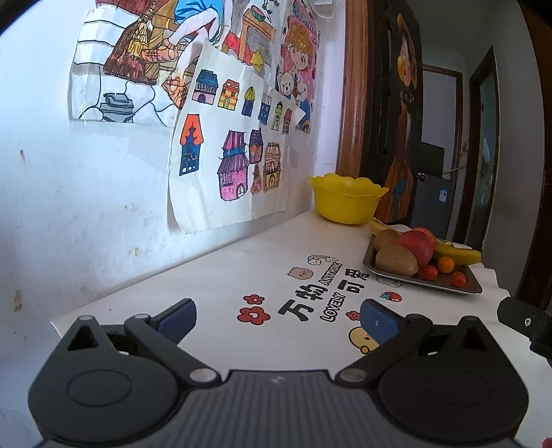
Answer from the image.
Tell me how much more distant the spot at (437, 187) is than the spot at (238, 300).
[A] 2321 millimetres
[B] 1508 millimetres
B

How much distance separates the camera from the spot at (333, 203)?
[A] 128 millimetres
[B] 621 millimetres
[C] 282 millimetres
[D] 58 millimetres
B

Camera distance of the spot at (275, 47)?
[A] 217 millimetres
[B] 413 millimetres
[C] 114 millimetres
[D] 60 millimetres
B

Using depth, how far is the spot at (275, 47) from the spot at (437, 187)?
[A] 1891 millimetres
[B] 3495 millimetres
A

